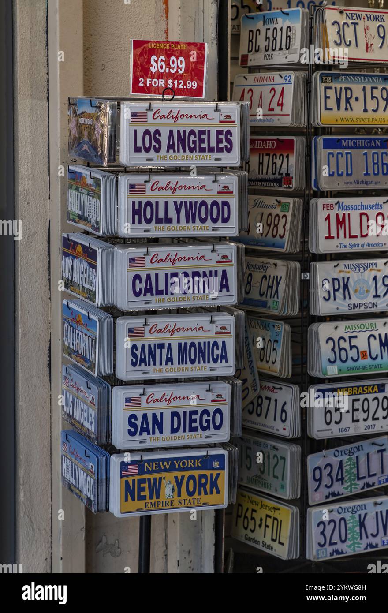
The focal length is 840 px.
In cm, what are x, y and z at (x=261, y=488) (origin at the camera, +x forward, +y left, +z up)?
(353, -28, -76)

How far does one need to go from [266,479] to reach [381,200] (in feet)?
4.07

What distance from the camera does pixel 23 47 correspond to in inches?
127

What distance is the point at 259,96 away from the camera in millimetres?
3408

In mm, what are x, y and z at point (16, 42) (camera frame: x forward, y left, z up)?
(3223, 680, 1009)

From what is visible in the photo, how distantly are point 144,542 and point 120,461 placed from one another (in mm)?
486

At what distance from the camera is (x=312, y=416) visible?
11.1ft

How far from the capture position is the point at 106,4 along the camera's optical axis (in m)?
3.27

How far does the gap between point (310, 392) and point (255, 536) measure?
68 centimetres

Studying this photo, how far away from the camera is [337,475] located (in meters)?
3.47

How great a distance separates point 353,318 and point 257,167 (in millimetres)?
774

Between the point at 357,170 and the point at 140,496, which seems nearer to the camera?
the point at 140,496

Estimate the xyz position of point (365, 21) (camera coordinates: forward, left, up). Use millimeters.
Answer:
(3318, -676, 1120)

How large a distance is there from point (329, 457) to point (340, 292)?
2.24ft

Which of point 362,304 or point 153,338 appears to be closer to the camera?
point 153,338

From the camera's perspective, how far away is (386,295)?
3426 millimetres

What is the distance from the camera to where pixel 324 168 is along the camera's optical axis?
3.29 meters

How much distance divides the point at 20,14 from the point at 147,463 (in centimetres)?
176

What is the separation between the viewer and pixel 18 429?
11.1 ft

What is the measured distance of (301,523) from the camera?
3457mm

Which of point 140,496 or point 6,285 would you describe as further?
point 6,285
